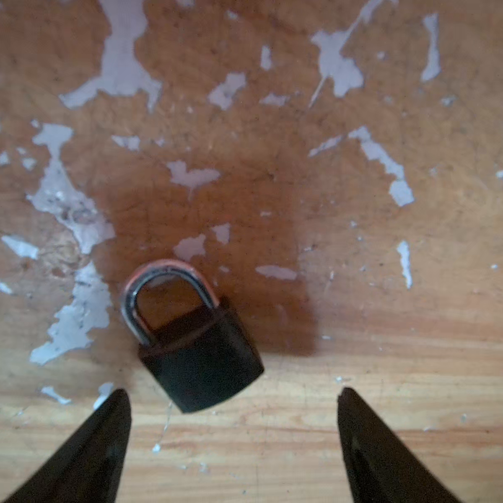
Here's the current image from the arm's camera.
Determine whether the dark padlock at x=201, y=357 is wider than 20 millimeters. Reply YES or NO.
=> YES
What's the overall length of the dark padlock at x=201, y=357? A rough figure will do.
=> 49 millimeters
